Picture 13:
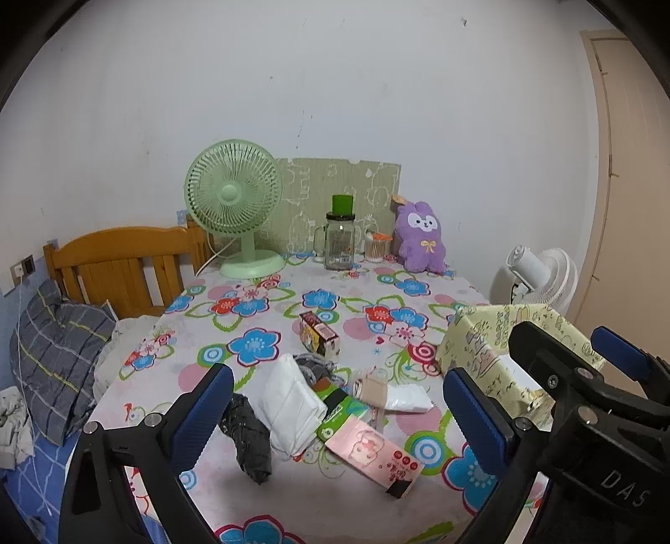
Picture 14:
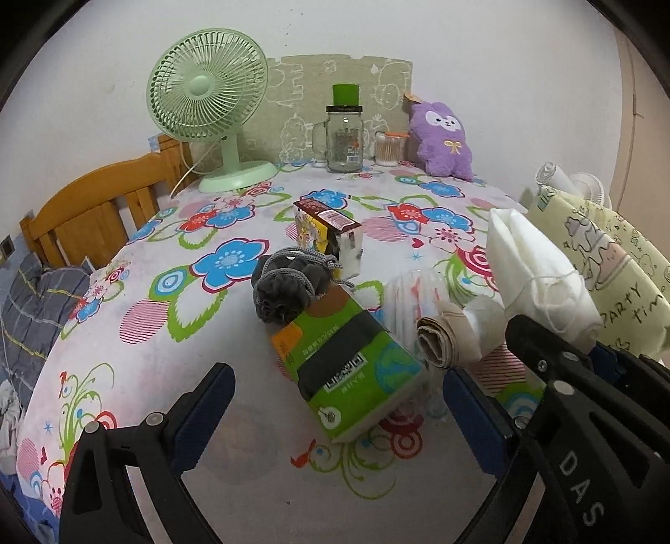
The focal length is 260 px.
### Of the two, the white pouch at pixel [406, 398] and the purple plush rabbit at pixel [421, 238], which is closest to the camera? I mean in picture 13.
the white pouch

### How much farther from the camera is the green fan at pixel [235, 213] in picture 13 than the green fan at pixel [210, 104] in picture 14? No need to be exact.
19cm

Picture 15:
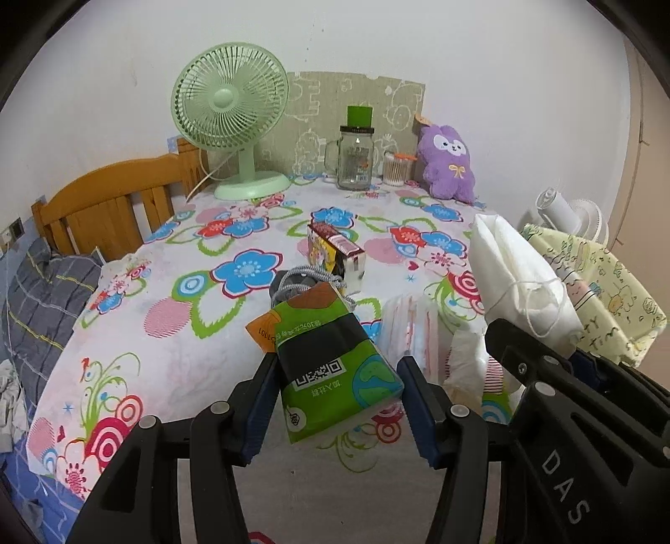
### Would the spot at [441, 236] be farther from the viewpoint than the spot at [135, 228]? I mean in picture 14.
no

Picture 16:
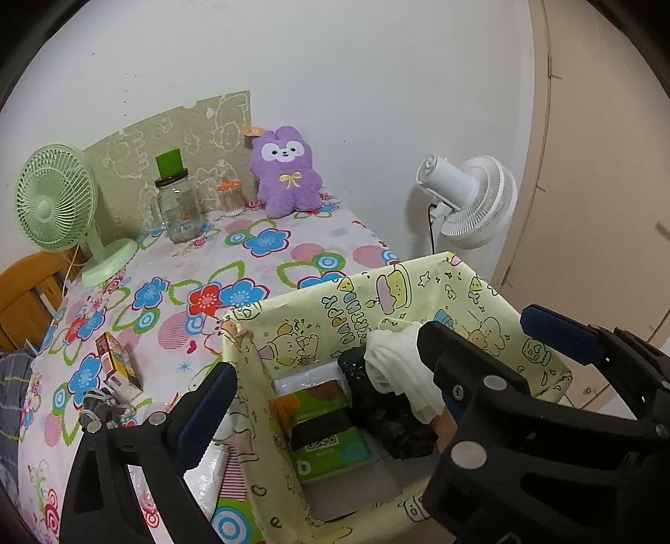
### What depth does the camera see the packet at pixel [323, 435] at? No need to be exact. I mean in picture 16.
16cm

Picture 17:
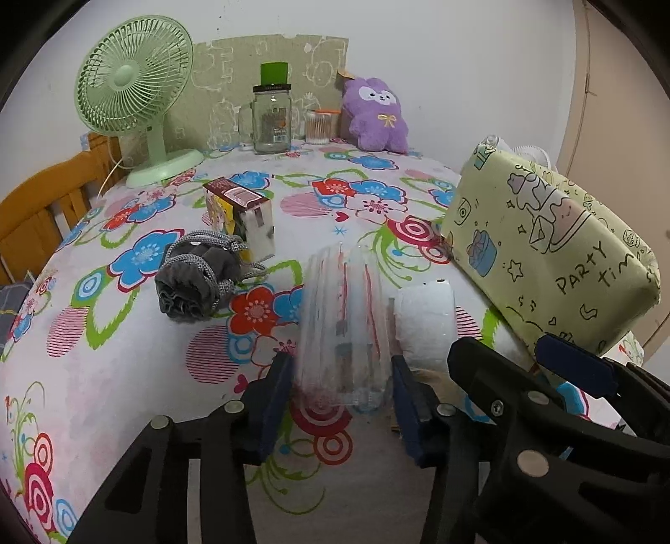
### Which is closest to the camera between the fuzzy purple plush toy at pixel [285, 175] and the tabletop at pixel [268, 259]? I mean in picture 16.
the tabletop

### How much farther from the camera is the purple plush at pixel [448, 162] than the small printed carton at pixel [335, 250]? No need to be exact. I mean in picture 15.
26cm

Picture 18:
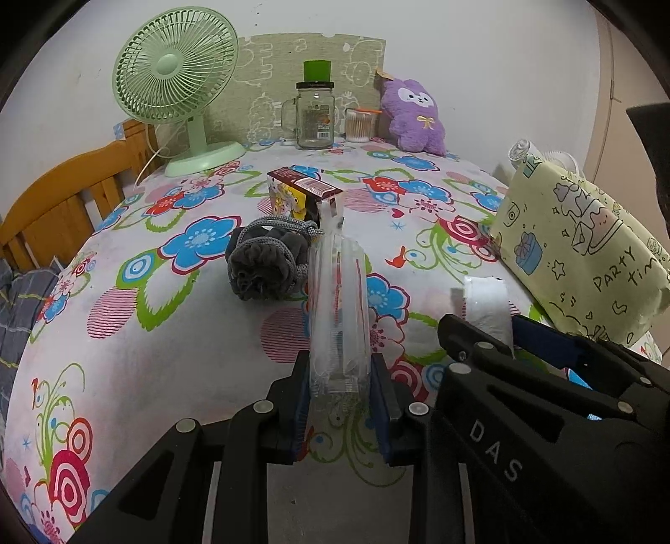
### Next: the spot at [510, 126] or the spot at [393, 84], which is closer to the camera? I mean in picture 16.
the spot at [393, 84]

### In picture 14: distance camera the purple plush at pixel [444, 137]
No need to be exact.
44cm

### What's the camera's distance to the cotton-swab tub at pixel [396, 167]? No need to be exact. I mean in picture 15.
54cm

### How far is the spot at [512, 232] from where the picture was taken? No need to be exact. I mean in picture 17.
13cm

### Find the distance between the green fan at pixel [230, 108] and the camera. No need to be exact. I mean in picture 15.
31cm

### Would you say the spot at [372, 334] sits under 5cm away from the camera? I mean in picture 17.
no

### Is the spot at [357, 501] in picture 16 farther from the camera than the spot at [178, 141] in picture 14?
no

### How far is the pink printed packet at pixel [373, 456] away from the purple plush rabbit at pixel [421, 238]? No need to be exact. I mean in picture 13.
57cm

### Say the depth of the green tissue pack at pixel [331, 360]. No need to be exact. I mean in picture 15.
11cm

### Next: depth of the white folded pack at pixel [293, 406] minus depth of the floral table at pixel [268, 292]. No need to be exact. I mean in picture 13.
-31cm

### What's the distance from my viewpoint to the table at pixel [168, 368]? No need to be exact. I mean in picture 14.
14cm

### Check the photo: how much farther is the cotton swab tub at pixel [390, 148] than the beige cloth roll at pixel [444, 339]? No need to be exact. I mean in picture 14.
39cm

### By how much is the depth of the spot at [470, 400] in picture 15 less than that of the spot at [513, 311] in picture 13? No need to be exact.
15cm

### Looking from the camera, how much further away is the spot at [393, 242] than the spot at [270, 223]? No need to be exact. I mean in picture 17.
5cm

